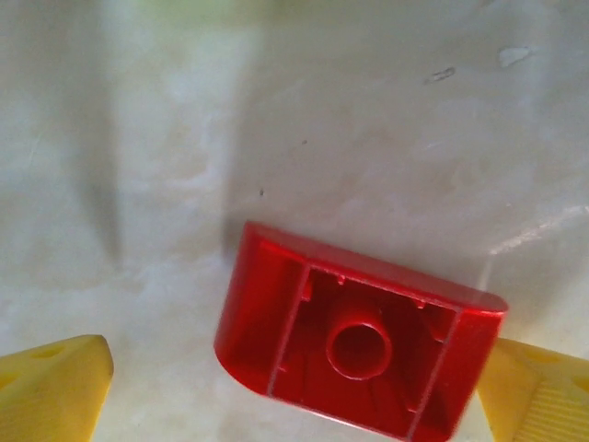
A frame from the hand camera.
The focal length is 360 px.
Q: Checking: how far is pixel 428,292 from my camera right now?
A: 7.3 cm.
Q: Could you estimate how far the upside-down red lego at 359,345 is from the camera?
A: 8.1 cm.
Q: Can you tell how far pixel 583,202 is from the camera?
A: 8.5 cm.
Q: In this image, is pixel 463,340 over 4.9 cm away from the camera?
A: Yes.
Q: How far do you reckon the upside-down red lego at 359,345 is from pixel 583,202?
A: 6.3 cm.
